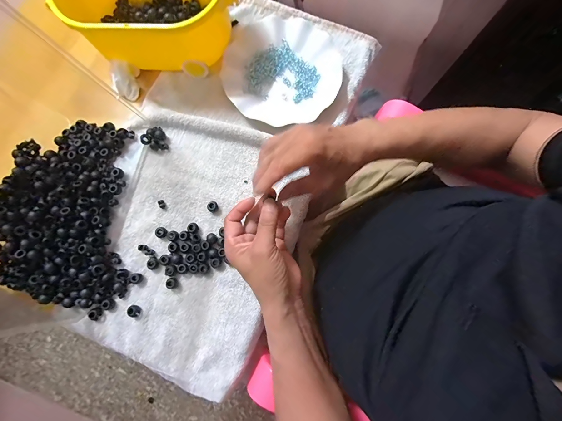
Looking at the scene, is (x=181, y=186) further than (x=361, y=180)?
No

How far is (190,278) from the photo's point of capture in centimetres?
37.7

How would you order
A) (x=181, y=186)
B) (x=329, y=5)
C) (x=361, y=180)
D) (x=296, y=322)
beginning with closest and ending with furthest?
1. (x=296, y=322)
2. (x=181, y=186)
3. (x=361, y=180)
4. (x=329, y=5)

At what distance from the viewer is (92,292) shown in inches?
14.24

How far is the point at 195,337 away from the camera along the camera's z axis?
0.364 metres

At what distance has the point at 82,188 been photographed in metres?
0.376

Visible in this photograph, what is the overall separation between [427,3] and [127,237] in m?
1.618

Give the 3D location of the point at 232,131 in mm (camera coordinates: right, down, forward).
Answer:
(-74, -120, 402)

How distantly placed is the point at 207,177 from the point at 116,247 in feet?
0.542

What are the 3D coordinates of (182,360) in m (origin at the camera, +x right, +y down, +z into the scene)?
(-0.132, 0.202, 0.355)

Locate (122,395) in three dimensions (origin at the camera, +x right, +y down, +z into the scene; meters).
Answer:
(-0.490, 0.572, 0.817)

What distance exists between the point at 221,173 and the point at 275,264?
0.597 feet

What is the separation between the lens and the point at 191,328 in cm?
36.8

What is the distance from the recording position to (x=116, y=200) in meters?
0.393

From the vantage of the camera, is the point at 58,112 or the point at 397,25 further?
the point at 397,25

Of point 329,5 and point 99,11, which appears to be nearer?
point 99,11

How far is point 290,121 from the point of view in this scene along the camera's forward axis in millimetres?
404

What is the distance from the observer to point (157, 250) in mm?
383

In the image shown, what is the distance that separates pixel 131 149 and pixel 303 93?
0.282 m

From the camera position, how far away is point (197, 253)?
375 millimetres

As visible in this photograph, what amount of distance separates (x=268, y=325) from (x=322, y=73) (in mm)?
381

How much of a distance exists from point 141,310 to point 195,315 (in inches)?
2.93

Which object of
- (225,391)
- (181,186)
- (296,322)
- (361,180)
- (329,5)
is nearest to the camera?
(296,322)
